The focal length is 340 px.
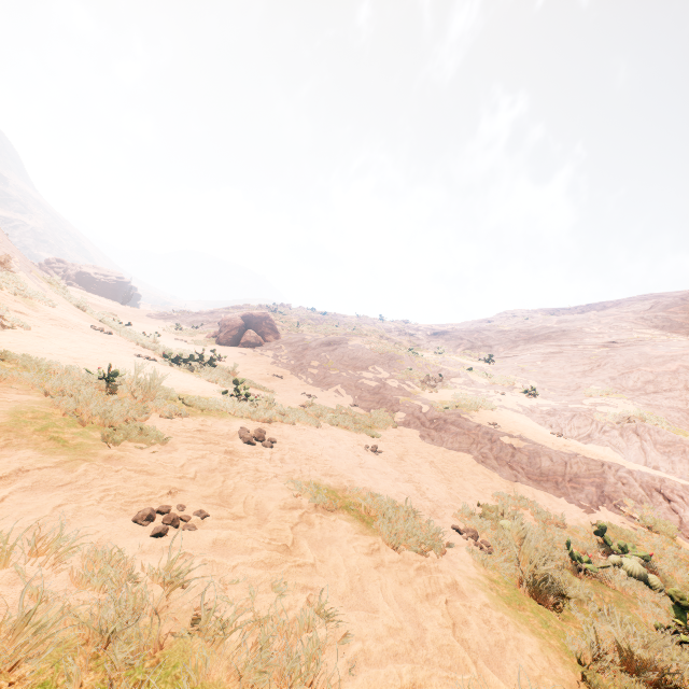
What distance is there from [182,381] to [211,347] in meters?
11.2

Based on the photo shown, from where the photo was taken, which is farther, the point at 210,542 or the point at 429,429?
the point at 429,429

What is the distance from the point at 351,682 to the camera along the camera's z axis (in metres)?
1.66

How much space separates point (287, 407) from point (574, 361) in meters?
16.0

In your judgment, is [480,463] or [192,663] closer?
[192,663]

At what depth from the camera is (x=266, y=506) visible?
3.21m

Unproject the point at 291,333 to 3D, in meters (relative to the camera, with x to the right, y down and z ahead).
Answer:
(-3.60, -0.76, 23.25)

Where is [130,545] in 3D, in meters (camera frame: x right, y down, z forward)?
(-1.26, 1.18, 2.03)

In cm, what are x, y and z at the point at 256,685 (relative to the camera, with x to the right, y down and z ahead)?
(-37, 143, 145)

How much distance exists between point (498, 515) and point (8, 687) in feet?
19.8

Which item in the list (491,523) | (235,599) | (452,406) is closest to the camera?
(235,599)

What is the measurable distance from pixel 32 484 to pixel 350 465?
4232 mm

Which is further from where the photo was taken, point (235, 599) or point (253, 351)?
point (253, 351)

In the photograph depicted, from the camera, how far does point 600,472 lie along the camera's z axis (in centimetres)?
844

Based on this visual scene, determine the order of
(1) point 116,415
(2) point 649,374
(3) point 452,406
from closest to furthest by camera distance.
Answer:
(1) point 116,415
(3) point 452,406
(2) point 649,374

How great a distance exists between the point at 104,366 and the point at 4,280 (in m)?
4.94

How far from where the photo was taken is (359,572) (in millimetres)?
2627

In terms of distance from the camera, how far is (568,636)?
8.77ft

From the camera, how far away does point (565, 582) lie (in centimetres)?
370

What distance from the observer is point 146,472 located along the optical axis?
9.84 feet

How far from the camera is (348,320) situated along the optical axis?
3086 centimetres

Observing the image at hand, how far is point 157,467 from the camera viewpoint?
10.2ft

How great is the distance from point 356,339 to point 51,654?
2045 cm
